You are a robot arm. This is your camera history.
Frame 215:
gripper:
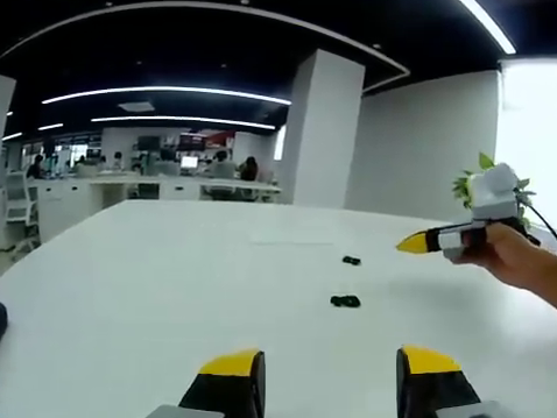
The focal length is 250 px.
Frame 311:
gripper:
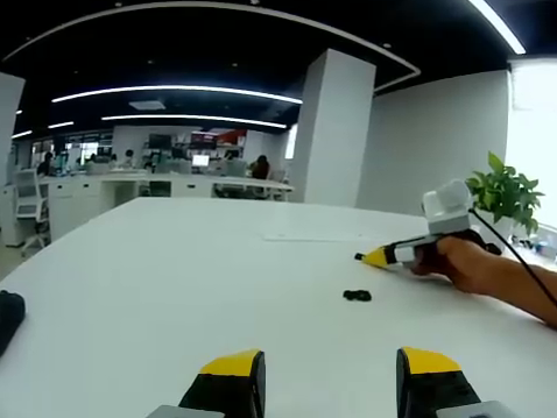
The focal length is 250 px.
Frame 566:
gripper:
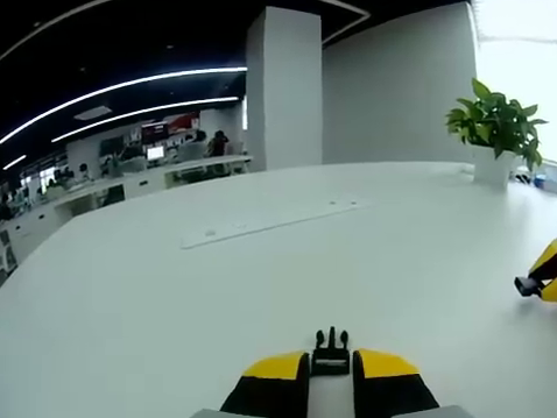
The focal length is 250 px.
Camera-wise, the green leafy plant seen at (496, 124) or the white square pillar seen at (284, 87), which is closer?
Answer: green leafy plant
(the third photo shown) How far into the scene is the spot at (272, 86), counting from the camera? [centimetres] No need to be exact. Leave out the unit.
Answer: 267
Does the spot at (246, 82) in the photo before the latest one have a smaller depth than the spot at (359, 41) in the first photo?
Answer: No.
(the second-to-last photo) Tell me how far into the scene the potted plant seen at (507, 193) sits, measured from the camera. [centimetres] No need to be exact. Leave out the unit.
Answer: 63
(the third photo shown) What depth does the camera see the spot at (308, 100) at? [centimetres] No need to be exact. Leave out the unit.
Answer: 287
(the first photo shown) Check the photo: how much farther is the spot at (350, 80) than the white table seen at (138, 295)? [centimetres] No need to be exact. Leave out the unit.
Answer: 284
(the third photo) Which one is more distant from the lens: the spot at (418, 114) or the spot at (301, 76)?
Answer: spot at (301, 76)
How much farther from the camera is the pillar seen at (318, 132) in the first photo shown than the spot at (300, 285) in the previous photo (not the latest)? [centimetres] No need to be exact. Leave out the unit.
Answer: 276
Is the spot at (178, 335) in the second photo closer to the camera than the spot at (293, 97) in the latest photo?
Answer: Yes.
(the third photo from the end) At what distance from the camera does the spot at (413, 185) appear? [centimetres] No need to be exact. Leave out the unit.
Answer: 275
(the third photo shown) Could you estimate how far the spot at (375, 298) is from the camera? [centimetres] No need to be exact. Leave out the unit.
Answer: 16
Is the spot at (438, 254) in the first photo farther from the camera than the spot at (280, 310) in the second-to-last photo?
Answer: Yes.
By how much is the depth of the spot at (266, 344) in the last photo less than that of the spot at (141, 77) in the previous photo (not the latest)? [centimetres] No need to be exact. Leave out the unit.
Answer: 373
